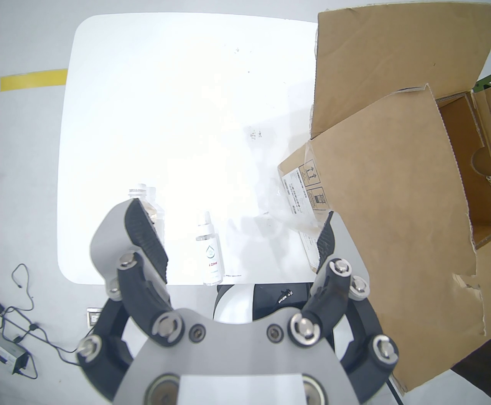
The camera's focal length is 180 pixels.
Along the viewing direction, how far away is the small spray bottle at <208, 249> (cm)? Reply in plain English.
Along the camera's viewing axis, the small spray bottle at <208, 249> is 33.6 cm out.

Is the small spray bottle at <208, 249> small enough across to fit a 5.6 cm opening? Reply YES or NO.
YES

